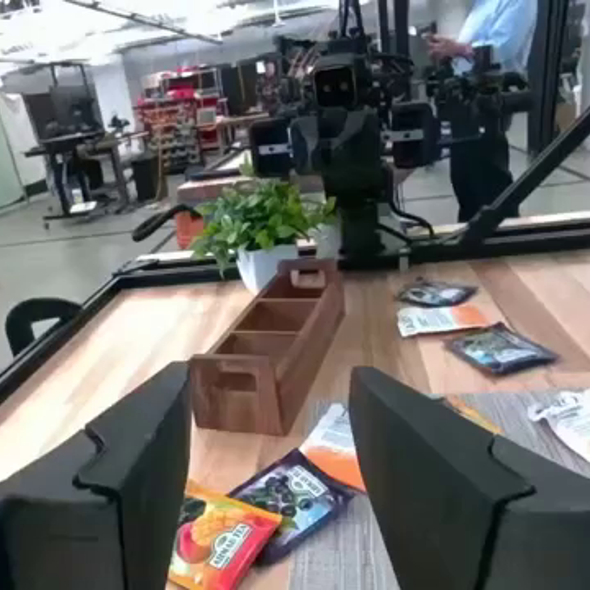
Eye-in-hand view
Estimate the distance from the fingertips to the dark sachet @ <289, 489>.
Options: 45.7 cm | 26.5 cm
26.5 cm
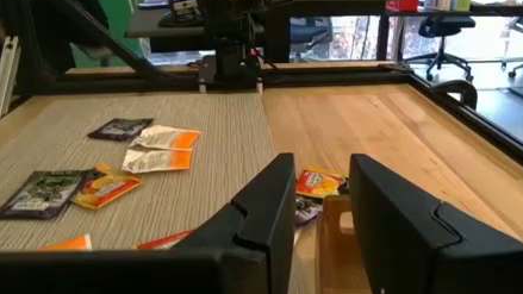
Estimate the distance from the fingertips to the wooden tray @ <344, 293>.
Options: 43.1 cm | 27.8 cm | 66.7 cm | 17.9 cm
17.9 cm
